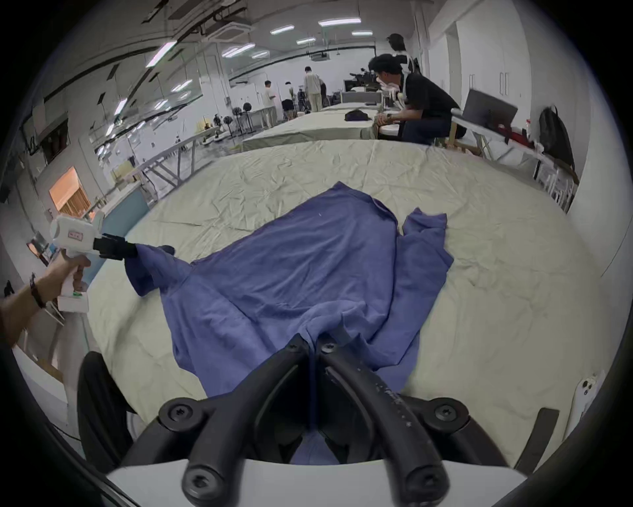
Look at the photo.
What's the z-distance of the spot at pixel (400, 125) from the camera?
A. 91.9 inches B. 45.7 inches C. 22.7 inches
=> B
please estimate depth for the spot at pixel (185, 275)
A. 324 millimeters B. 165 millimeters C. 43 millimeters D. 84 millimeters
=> A
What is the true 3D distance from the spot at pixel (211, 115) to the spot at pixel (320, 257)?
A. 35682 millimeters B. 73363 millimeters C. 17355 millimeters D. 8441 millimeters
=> D
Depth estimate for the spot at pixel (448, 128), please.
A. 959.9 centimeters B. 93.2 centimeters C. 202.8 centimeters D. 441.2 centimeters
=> B
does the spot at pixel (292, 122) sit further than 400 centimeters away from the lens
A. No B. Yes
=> A
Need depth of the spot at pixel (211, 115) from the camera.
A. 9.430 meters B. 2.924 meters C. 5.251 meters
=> C
